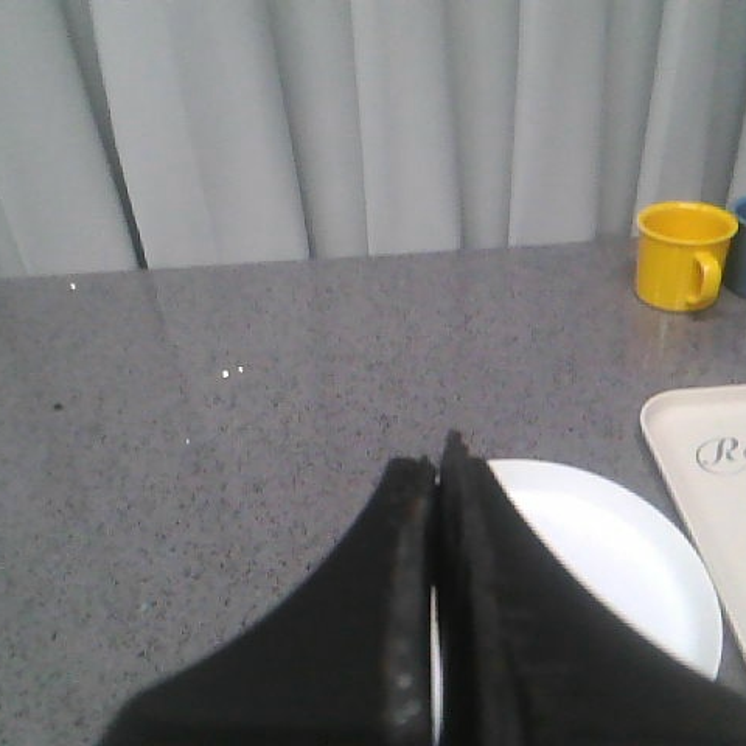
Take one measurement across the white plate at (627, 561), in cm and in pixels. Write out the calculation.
Physical span ≈ 14.1 cm
Opposite edges: (534, 461), (720, 647)
Span in the image = sqrt((720 - 534)^2 + (647 - 461)^2) = 263 px
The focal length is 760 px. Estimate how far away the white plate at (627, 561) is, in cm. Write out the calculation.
Depth = focal length * physical span / span in the image = 760 * 14.1 / 263 = 40.7 cm
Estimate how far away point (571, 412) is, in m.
0.514
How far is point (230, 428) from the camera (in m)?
0.517
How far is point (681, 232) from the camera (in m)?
0.632
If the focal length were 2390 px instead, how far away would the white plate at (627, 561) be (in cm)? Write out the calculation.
Depth = focal length * physical span / span in the image = 2390 * 14.1 / 263 = 128.1 cm
